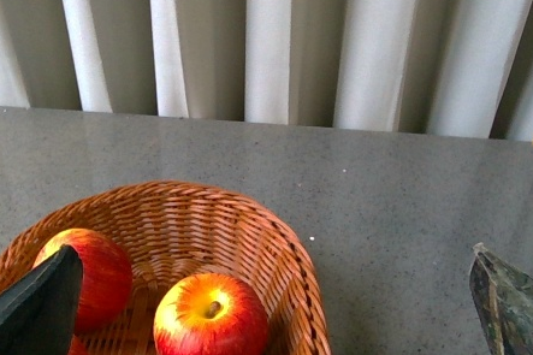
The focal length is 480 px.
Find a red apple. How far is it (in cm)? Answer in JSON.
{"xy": [211, 323], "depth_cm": 28.8}
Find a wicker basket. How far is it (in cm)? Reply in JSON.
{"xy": [178, 228], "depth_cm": 43.4}
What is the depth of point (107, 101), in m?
0.718
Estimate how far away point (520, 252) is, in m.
0.460
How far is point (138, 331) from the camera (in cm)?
36.3
